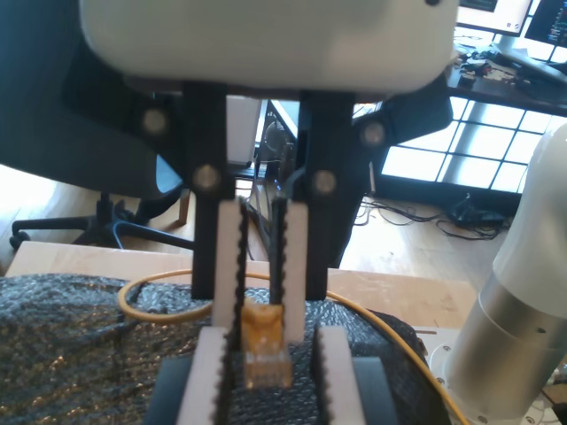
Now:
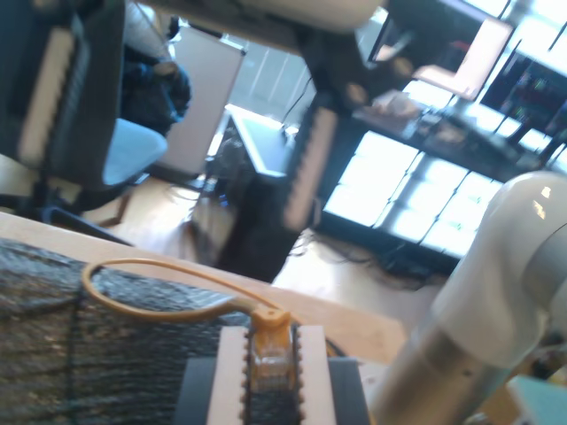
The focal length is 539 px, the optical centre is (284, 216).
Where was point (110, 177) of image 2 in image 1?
[164, 185]
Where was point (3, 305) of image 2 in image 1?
[71, 337]
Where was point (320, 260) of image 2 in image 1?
[385, 225]
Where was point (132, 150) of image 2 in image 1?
hidden
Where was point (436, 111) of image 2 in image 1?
[480, 51]
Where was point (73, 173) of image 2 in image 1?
[128, 188]
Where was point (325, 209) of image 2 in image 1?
[382, 173]
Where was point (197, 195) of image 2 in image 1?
[250, 183]
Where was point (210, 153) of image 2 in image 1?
[257, 140]
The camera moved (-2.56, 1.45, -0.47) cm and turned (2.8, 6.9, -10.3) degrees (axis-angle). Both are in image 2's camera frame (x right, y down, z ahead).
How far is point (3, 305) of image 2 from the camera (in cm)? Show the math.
In image 1: (71, 337)
Lens distortion: small
Corrected for the turn = (71, 337) rotated by (-2.8, -6.9, 10.3) degrees = (-33, 324)
Parallax in x = -33 - 3 = -36 px
Pixels from centre = -33 - 284 = -317 px
Depth = (focal length · move right - pixels from centre · move ahead) / parallax = (539 · (-2.56) - (-317) · (-0.47)) / (-36) = (-1379.84 - 148.99) / (-36) = -1528.83 / (-36) = 42.5 cm
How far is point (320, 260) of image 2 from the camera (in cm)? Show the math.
In image 1: (385, 225)
Lens distortion: small
Corrected for the turn = (385, 225) rotated by (-2.8, -6.9, 10.3) degrees = (314, 263)
Parallax in x = 314 - 320 = -6 px, too small to triangulate
Estimated depth ≈ 253.6 cm
